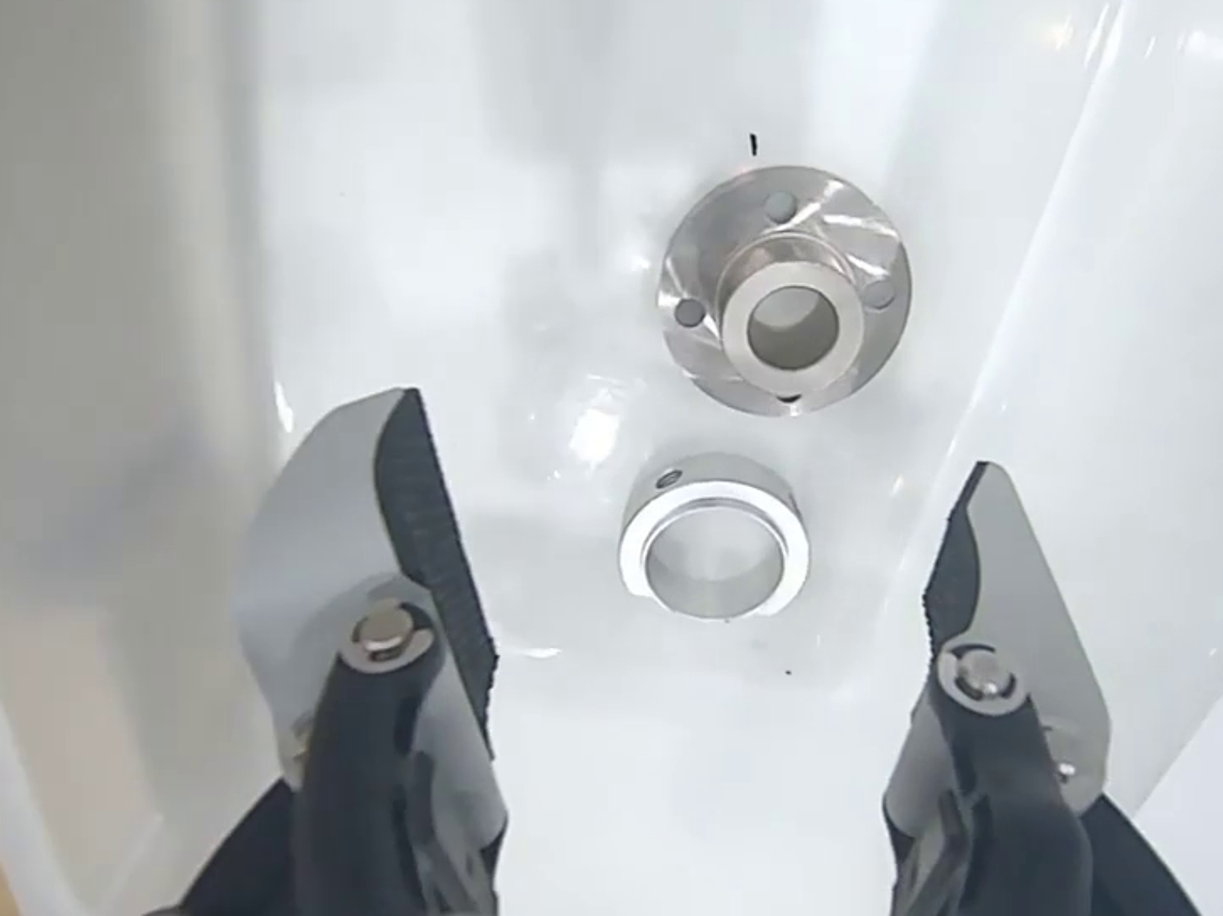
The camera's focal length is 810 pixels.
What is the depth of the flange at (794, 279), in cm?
17.9
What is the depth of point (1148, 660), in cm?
13.6
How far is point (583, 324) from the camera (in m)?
0.192
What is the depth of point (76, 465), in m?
0.141
